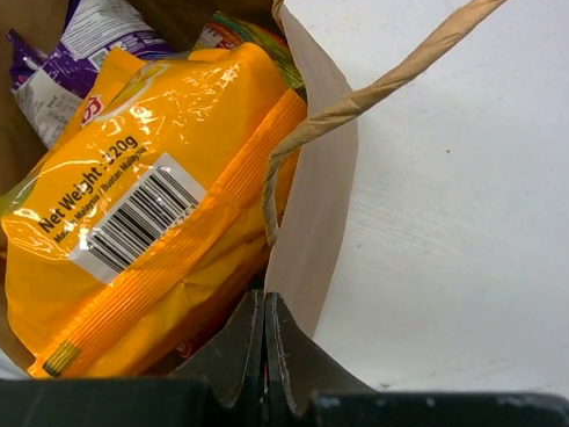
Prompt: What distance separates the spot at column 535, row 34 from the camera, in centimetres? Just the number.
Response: 47.0

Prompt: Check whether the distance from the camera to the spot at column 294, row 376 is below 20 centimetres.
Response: yes

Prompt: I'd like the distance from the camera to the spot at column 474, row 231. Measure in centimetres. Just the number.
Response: 44.0

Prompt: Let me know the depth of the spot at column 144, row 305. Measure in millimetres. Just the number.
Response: 151

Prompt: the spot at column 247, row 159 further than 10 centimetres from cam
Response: yes

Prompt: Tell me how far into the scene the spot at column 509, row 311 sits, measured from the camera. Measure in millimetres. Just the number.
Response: 424

